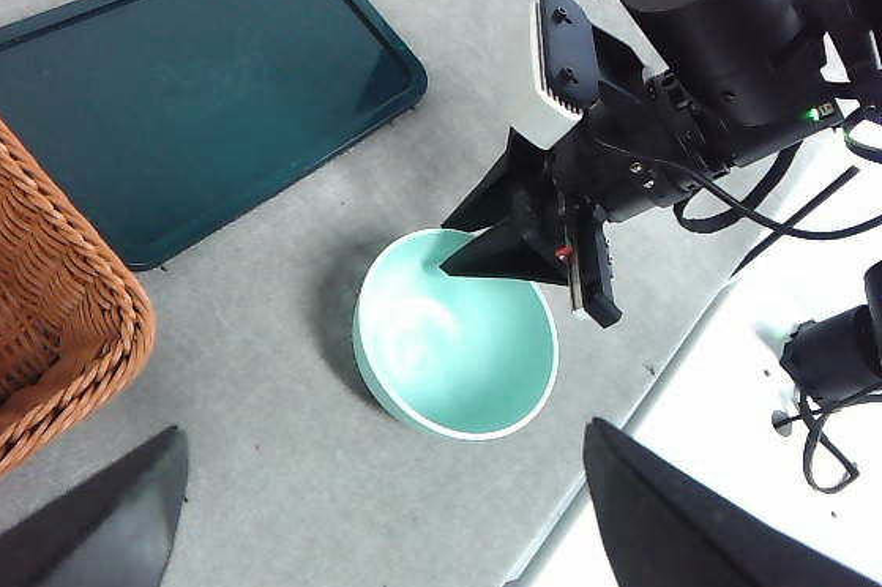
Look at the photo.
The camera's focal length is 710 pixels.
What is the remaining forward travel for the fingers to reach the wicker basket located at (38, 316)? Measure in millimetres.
214 millimetres

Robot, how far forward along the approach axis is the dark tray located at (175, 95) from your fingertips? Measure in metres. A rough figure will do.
0.34 metres

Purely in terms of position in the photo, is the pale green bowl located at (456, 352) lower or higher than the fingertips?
higher

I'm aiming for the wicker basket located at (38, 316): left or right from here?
left

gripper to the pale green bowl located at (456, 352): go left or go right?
right

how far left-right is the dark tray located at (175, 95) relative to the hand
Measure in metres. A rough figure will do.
0.13 metres left

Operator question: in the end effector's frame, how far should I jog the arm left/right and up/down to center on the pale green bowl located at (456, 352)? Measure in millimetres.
41 millimetres right, 133 millimetres down

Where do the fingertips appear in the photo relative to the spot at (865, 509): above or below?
above

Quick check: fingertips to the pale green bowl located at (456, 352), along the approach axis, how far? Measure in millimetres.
294 millimetres

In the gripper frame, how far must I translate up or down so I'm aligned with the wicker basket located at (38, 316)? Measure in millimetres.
72 millimetres down

